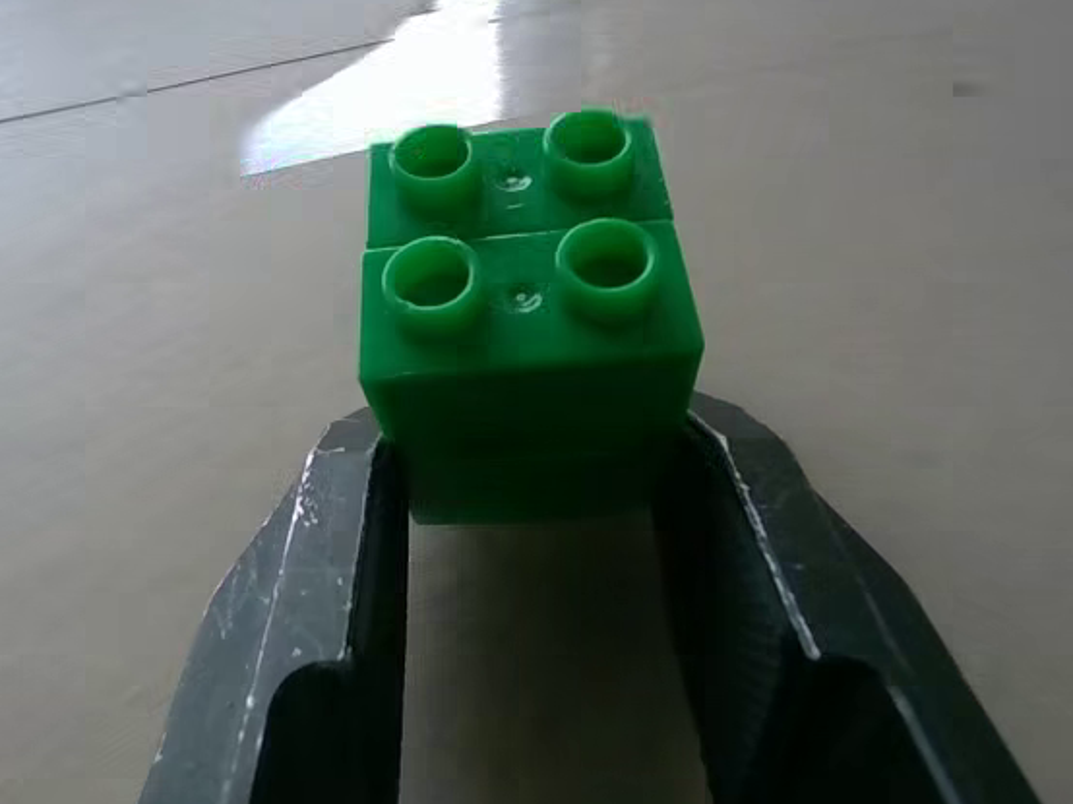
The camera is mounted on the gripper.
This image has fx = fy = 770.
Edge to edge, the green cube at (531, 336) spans 0.033 m.
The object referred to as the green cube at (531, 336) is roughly 0.047 m long.
